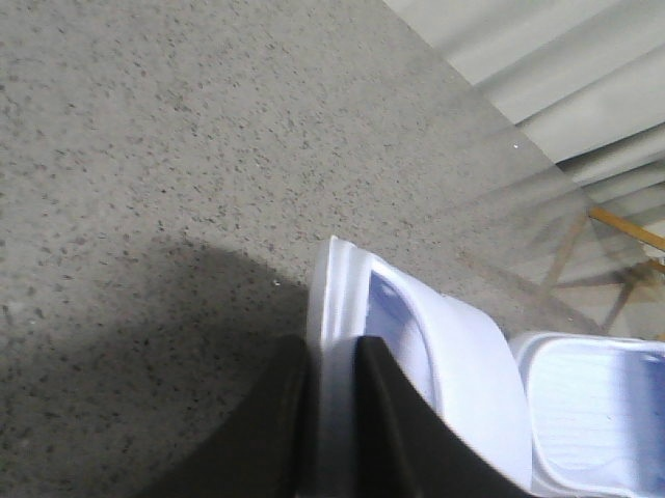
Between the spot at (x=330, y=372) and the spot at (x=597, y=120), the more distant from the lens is the spot at (x=597, y=120).
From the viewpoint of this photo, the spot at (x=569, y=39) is 59.6 centimetres away.
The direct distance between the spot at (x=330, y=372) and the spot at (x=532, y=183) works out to 65.1 centimetres.
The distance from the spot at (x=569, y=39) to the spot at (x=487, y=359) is 53.1 centimetres.
